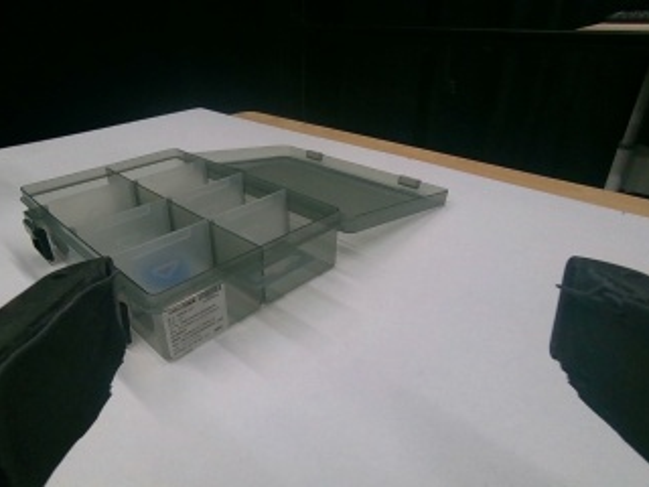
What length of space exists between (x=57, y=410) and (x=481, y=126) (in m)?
2.09

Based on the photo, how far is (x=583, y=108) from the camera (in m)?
1.77

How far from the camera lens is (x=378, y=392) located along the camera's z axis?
203 mm

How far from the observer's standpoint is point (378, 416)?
191 millimetres

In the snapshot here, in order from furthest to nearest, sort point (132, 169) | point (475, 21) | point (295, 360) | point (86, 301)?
1. point (475, 21)
2. point (132, 169)
3. point (295, 360)
4. point (86, 301)

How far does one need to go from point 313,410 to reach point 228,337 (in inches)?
2.53

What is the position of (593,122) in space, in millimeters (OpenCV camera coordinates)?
(1035, -468, 1769)

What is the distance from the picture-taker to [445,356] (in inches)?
8.84

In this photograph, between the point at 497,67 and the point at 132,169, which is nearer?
the point at 132,169

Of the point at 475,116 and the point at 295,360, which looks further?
the point at 475,116

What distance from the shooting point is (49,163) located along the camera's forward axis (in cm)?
47.4

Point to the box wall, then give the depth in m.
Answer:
(165, 270), 0.246 m

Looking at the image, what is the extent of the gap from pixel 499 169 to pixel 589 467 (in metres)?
0.38

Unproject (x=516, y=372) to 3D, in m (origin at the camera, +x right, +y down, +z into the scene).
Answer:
(0.091, 0.062, 0.217)

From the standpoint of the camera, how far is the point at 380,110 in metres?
1.56

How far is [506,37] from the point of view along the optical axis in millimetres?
1030

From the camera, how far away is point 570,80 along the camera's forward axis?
175.0cm

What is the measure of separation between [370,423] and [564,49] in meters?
1.05
